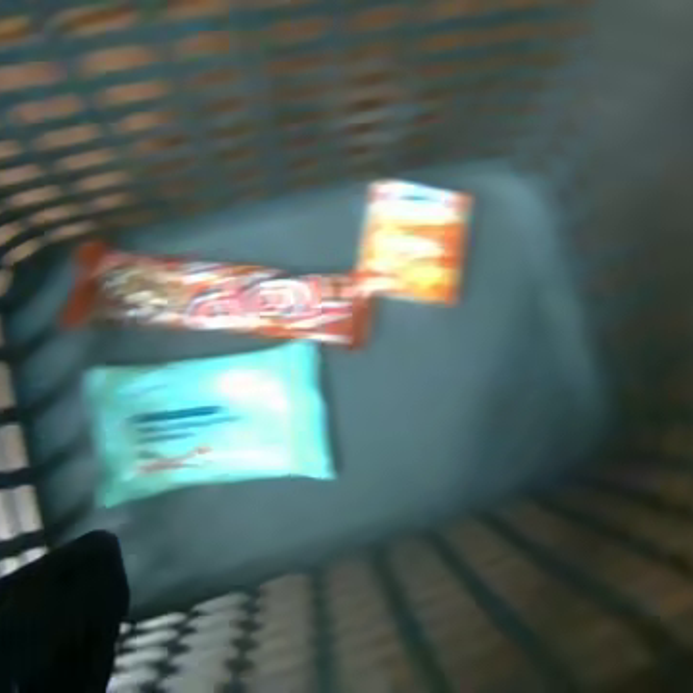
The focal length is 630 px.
L/R offset to the red snack packet @ x=141, y=289 from the tips? I need it in centimeters.
Answer: 17.4 cm left, approximately.
Along the approach direction, how far must the gripper still advance to reach the red snack packet @ x=141, y=289? I need it in centimeters.
Answer: Looks like 29.5 cm.
